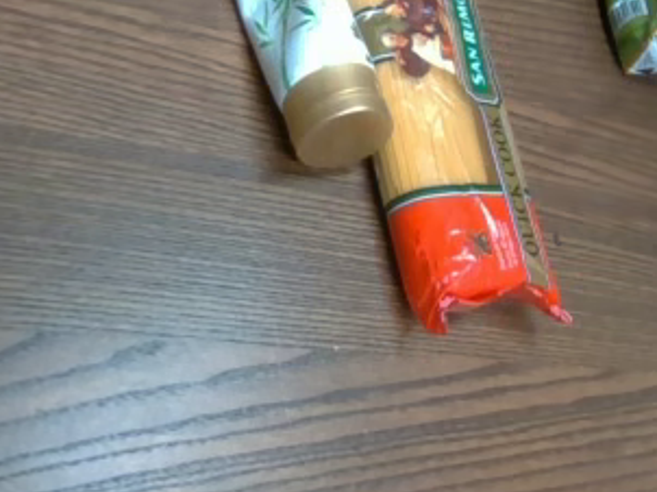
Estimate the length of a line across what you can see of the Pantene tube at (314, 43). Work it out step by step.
True size ≈ 4.6 cm
Endpoints: (262, 65), (353, 28)
Apparent size = √((353 − 262)² + (65 − 28)²) = 98 px
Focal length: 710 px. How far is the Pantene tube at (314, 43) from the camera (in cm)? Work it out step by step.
Depth = focal length × true size ÷ apparent size = 710 × 4.6 ÷ 98 = 33.3 cm
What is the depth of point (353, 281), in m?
0.345
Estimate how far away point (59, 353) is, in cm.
28.4
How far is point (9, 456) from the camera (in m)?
0.268
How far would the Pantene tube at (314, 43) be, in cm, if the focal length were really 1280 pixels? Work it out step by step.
Depth = focal length × true size ÷ apparent size = 1280 × 4.6 ÷ 98 = 60.1 cm
